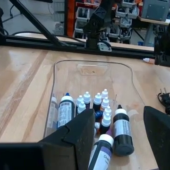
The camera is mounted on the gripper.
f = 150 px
**Looking at the gripper, is the bottles near (104, 117) off to its left or its right?**
That's left.

**Along the approach direction, how far must the gripper still advance to reach the bottles near (104, 117)?**
Around 15 centimetres to go.

**In the wrist image, what vertical offset does the bottles near (104, 117) have from the end effector's pointing axis?**
Shift 10 centimetres down to line up.

